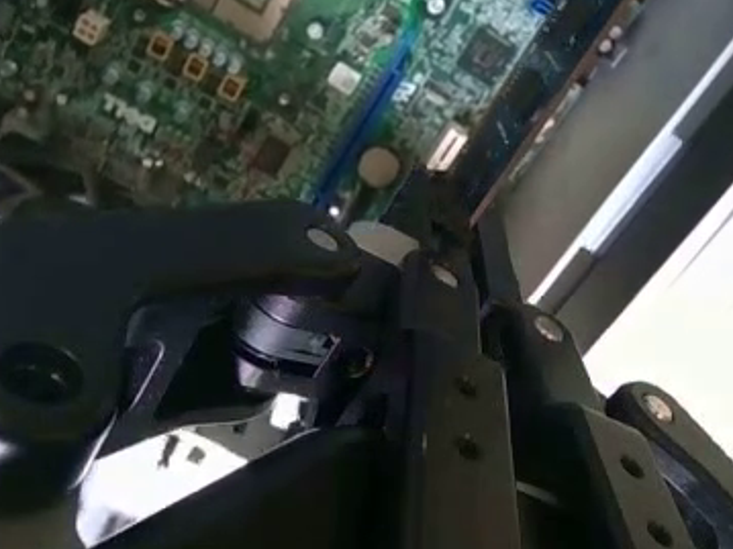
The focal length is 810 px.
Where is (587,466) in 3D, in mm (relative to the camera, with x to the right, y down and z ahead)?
(24, 21, 88)

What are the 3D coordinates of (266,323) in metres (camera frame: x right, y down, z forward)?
(-0.013, 0.006, 0.107)

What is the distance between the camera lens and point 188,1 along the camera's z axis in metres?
0.37

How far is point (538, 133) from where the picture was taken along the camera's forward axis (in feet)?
0.48

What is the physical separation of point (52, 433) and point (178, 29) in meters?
0.33

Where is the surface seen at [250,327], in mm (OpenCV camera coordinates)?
(-15, 7, 107)

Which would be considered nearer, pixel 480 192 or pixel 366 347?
pixel 366 347

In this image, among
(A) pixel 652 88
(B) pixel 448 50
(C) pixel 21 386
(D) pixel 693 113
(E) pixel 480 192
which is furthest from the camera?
(B) pixel 448 50

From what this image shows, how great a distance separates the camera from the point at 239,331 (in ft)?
0.35

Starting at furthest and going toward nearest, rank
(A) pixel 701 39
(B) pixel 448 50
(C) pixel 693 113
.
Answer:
(B) pixel 448 50 > (A) pixel 701 39 > (C) pixel 693 113

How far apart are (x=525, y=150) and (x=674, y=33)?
205mm

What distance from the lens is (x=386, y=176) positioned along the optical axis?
404 millimetres

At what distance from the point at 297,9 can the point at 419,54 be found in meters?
0.06

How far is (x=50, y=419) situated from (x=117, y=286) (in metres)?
0.02

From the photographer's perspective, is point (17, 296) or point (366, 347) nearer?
point (17, 296)

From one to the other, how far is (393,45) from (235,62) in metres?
0.07

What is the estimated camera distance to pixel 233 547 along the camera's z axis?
70mm

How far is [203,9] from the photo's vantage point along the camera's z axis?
372 millimetres

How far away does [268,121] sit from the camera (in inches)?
15.69

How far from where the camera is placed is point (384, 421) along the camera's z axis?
0.09 metres

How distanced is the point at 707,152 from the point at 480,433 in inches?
7.18

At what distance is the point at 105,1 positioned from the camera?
37.4 centimetres

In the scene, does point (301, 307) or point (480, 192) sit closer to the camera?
point (301, 307)
